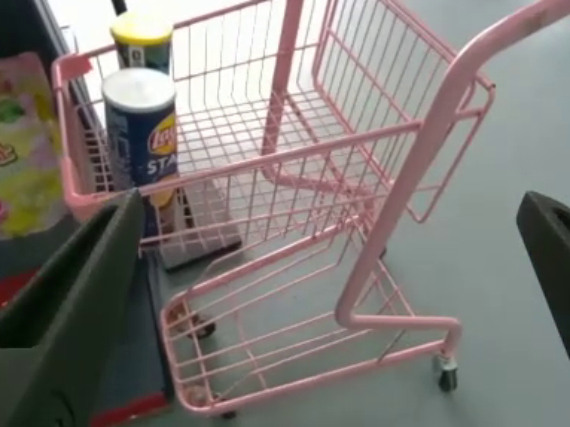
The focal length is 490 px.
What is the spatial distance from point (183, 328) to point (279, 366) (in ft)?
0.769

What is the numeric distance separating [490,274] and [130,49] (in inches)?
42.74

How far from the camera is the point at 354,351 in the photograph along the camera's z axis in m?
1.136

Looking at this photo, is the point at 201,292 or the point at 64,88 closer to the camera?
the point at 64,88

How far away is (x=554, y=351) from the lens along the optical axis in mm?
1136

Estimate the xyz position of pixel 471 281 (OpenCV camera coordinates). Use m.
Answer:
(0.488, 0.180, 1.266)

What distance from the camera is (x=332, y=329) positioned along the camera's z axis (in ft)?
3.852

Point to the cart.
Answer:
(414, 119)

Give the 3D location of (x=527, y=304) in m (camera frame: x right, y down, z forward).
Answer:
(0.617, 0.232, 1.223)

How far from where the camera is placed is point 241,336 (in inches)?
45.72

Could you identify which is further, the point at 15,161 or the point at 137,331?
the point at 137,331

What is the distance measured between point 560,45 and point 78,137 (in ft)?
6.737

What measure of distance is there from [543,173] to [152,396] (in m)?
1.311

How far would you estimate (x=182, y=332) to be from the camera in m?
1.099

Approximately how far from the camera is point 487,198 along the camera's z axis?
4.749 feet

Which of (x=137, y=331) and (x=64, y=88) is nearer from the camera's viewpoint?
(x=64, y=88)

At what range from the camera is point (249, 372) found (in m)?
1.103

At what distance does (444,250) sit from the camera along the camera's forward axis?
132.9cm
